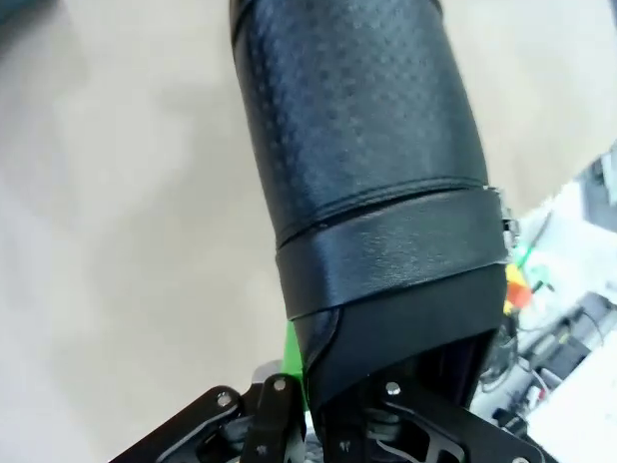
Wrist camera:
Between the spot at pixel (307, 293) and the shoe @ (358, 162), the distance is 3.6 cm.
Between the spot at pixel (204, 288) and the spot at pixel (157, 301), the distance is 4.4 cm.
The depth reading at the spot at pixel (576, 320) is 72.0 cm.
